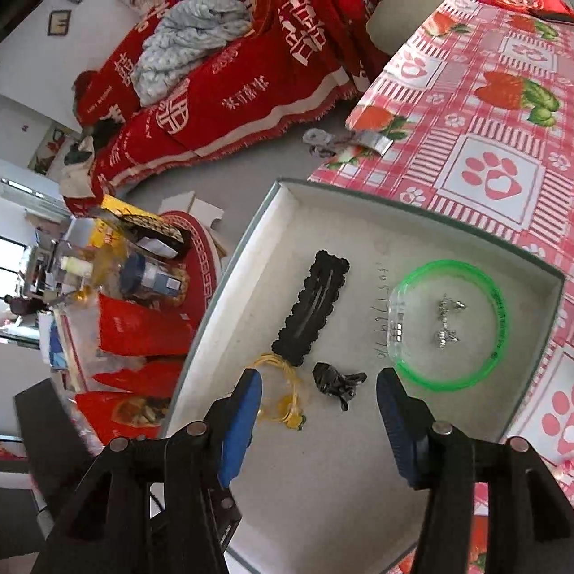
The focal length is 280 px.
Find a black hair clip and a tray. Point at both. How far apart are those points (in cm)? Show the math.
Black hair clip: at (319, 294), depth ≈ 18.9 cm
Tray: at (326, 505), depth ≈ 16.0 cm
Gap across the image ≈ 15.0 cm
Depth gap = 18.9 - 16.0 = 2.9 cm
Distance = √(gap across the image² + depth gap²) = √(15.0² + 2.9²) = 15.3 cm
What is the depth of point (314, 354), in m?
0.187
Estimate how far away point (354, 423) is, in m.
0.165
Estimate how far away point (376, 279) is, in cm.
17.9
